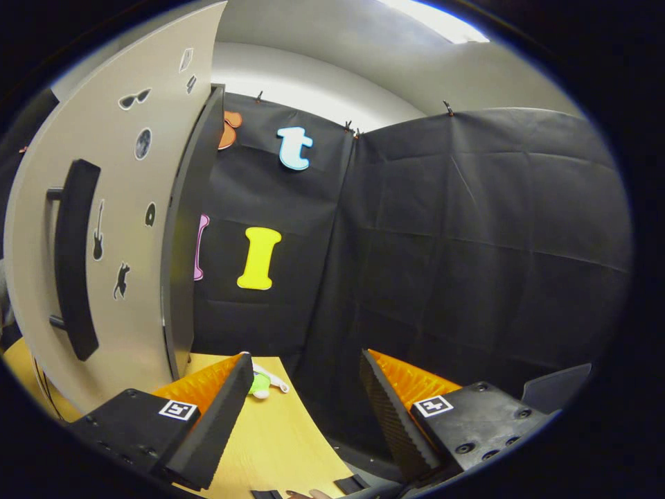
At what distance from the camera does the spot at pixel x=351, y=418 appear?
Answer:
The camera is 77.0cm from the spot at pixel x=351, y=418.
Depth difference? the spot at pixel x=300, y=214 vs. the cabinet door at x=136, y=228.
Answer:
Around 75.5cm, I think.
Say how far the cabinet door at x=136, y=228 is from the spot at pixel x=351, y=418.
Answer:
Just about 116.4cm.
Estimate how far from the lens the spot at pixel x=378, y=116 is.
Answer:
I'd estimate 116.6cm.
